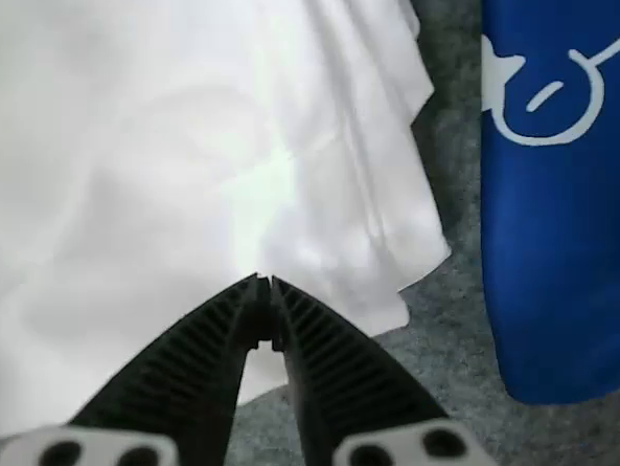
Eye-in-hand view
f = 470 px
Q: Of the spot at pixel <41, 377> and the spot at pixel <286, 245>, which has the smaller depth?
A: the spot at pixel <286, 245>
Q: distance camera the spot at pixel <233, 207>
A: 0.17 m
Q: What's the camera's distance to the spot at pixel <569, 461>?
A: 0.22 m
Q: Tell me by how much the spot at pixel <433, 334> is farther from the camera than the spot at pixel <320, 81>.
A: 0.04 m
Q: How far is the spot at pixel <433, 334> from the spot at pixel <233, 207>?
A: 0.09 m
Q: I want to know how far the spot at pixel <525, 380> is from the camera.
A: 0.17 m
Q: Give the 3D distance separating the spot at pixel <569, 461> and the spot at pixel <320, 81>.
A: 0.20 m
